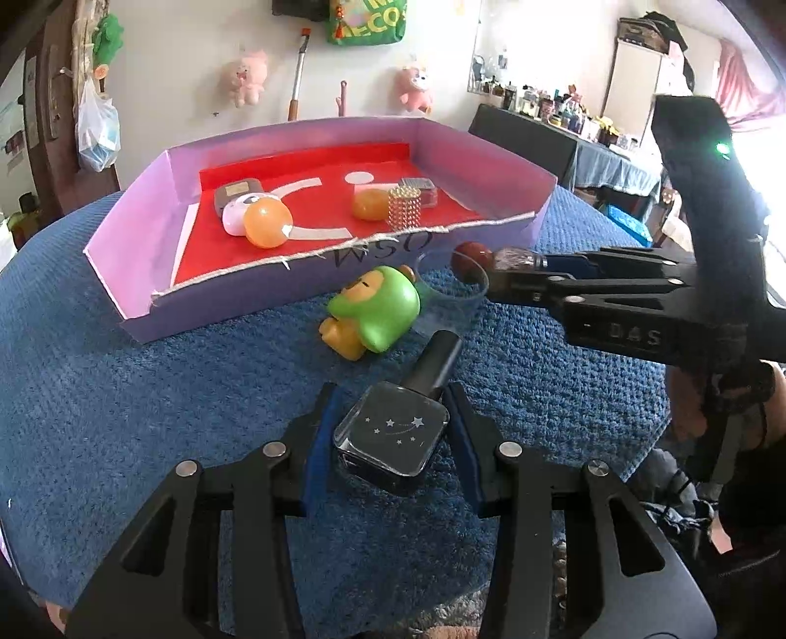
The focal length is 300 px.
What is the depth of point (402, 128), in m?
0.330
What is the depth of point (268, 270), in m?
0.136
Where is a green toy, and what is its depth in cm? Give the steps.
Location: (378, 307)
Edges: (349, 285), (397, 339)
Size in the image = sqrt((397 - 349)^2 + (339 - 285)^2) = 72 px
Physical size: about 3.2 cm
Distance from the camera = focal length * physical size / size in the image = 300 * 3.2 / 72 = 13.3 cm
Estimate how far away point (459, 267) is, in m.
0.177
